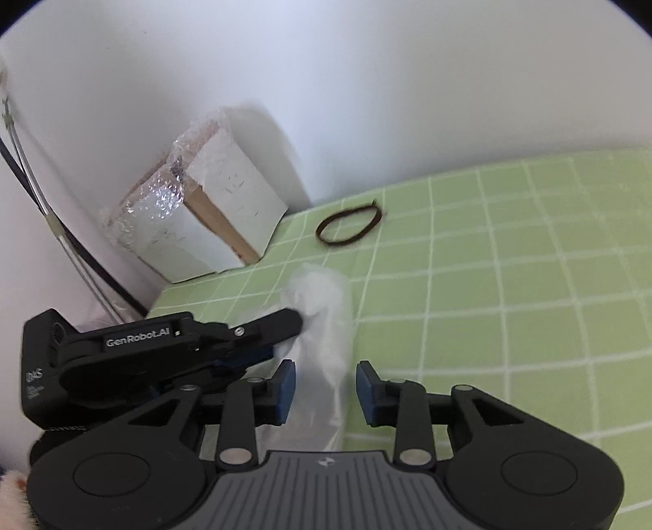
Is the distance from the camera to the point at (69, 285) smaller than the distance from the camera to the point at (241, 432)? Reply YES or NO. NO
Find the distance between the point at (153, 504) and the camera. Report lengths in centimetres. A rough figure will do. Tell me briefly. Estimated at 4 cm.
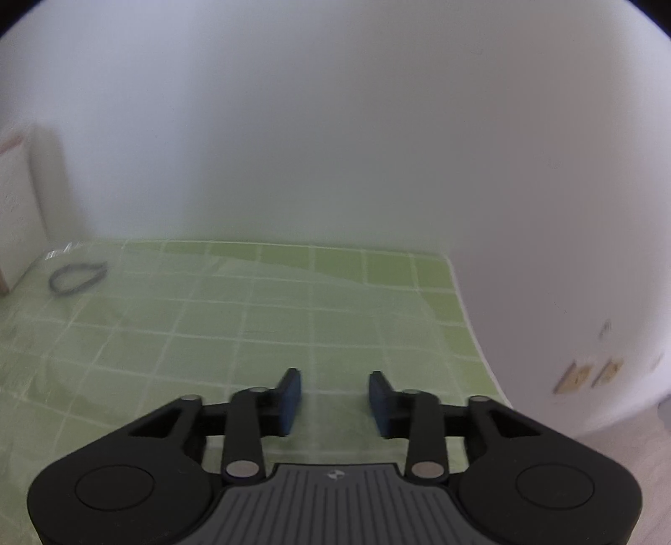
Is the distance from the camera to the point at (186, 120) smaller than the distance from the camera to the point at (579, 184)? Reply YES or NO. YES
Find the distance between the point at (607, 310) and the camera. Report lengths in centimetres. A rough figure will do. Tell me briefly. Estimated at 41 cm.
